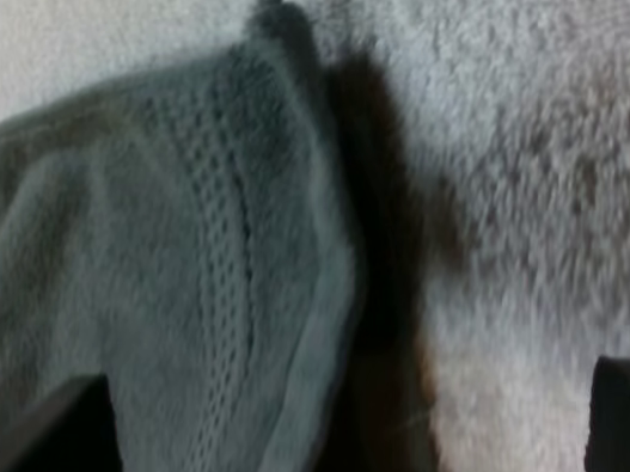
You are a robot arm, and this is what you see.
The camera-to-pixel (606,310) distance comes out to 14.8 cm.
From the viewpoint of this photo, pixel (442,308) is 17.8 cm away.
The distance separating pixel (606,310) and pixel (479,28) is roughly 6.7 cm.
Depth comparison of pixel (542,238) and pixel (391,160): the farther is pixel (391,160).
